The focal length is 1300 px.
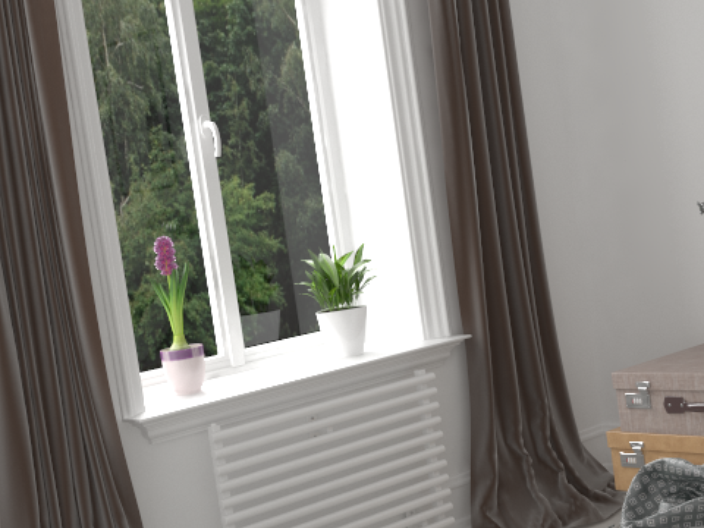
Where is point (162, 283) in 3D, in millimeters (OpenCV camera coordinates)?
(-595, 62, 4054)

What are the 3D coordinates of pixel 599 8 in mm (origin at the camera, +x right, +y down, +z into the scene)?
(868, -899, 4664)

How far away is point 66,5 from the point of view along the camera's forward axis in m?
3.47

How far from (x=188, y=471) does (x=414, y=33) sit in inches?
65.3

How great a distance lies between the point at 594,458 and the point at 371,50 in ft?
5.48

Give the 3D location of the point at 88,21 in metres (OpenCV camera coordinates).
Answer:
(-0.80, -0.73, 3.94)

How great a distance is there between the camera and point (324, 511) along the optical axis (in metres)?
3.98

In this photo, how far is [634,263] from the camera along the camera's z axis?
470 centimetres

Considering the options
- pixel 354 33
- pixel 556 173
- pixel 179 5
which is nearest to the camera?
pixel 179 5

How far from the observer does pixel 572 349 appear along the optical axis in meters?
4.81

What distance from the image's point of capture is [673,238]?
15.0 feet

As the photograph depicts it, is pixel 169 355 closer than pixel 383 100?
Yes

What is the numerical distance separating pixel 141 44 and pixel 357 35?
2.46 feet

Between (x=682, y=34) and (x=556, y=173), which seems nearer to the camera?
(x=682, y=34)

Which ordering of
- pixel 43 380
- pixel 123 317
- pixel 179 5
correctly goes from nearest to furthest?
pixel 43 380 → pixel 123 317 → pixel 179 5

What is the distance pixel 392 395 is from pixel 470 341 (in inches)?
13.8

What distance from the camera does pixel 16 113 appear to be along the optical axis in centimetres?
328

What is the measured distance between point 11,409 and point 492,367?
178cm

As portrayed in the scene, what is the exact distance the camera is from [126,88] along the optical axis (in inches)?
158

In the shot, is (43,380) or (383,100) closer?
(43,380)

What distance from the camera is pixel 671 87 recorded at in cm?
449

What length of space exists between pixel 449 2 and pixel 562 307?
1208mm

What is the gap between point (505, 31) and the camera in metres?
4.50
